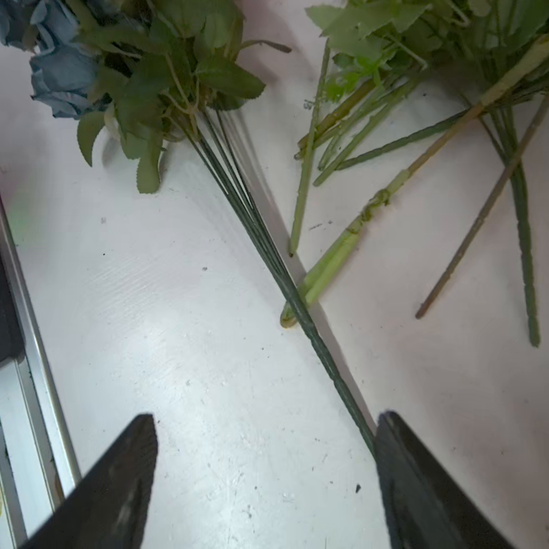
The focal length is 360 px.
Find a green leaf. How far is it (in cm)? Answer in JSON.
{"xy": [219, 72], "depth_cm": 23.3}
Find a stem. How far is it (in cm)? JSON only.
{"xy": [309, 150], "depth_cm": 26.9}
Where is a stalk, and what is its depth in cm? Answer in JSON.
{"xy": [548, 43], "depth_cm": 19.5}
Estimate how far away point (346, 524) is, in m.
0.21
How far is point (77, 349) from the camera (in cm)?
25.8
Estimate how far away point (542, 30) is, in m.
0.21
